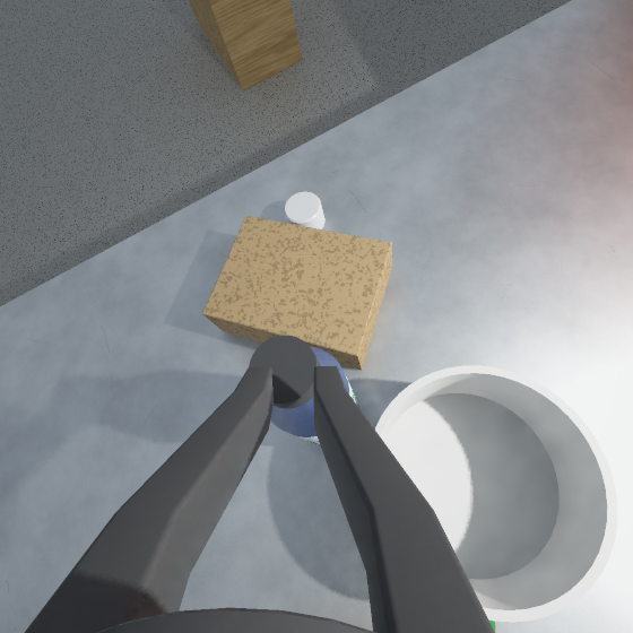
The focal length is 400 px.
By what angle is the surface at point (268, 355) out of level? About 0 deg
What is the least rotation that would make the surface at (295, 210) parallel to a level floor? About 0 deg
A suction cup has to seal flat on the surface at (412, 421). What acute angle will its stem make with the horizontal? About 90 deg
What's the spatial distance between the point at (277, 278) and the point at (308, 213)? About 7.5cm
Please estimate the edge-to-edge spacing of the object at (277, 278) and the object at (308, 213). About 1.2cm
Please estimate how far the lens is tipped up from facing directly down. About 24 deg
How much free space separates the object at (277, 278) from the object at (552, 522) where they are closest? About 4.0cm
